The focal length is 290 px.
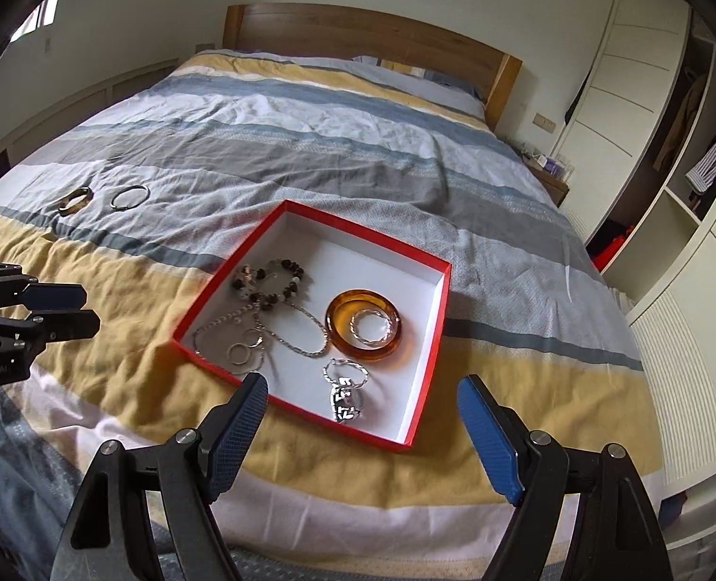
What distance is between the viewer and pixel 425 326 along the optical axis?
0.977 ft

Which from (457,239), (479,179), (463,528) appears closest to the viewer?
(463,528)

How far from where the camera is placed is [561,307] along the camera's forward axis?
0.355 metres

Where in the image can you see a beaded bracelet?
[270,284]

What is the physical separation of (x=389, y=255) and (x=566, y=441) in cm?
29.3

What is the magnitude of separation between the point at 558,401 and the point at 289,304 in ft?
1.023

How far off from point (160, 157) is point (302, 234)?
1.206 ft

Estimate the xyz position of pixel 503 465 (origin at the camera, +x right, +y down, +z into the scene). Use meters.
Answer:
(0.041, 0.049, 0.065)

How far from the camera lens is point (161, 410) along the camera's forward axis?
0.185m

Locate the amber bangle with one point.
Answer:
[338, 336]

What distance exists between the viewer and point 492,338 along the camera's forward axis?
0.298 meters

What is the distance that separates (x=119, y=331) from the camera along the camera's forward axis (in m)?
0.207

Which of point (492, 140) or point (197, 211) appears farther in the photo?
point (492, 140)

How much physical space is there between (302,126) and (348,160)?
0.222m

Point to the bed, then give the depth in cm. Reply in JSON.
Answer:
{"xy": [404, 132], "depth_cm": 72.2}

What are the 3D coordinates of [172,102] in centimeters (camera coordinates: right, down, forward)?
(-63.1, -64.6, 69.7)

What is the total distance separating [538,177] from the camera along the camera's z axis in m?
1.384

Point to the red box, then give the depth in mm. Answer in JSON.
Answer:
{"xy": [440, 326], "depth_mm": 258}

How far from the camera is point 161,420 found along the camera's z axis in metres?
0.180

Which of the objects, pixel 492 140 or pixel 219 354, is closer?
pixel 219 354

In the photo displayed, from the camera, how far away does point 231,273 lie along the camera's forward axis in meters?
0.264
